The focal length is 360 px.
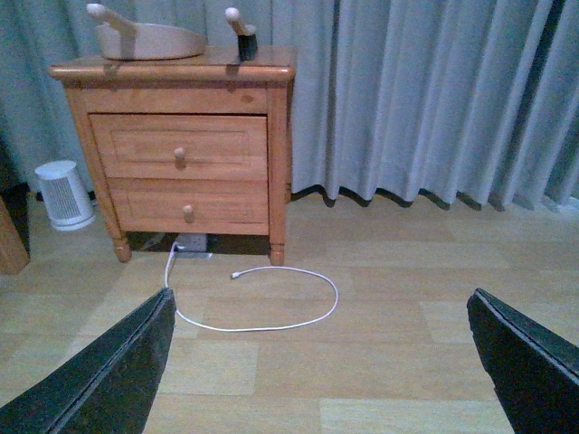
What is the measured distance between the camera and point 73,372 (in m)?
0.07

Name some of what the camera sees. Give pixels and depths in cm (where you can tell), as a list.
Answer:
- looped white cable [336, 297]
- wood floor [398, 363]: 73.5 cm

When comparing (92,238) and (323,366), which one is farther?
(92,238)

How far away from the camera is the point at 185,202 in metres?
0.89

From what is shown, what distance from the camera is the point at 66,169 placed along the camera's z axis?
1088 millimetres

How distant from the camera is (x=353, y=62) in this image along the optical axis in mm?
957

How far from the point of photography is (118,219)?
91.3cm

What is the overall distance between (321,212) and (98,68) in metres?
0.78

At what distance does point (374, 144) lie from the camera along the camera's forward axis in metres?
1.04

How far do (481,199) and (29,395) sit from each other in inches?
49.54

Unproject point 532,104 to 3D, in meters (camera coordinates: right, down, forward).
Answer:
(0.674, -0.324, 0.986)

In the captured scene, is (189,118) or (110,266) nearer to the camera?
(189,118)

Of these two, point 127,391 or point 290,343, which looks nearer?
point 127,391

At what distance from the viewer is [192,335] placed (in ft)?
2.60

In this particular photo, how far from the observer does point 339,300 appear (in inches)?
35.19

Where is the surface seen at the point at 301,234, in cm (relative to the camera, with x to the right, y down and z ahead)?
(4.1, 4.3, 115.0)

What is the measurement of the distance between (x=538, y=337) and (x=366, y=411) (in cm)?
65.5

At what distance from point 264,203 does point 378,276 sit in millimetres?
370
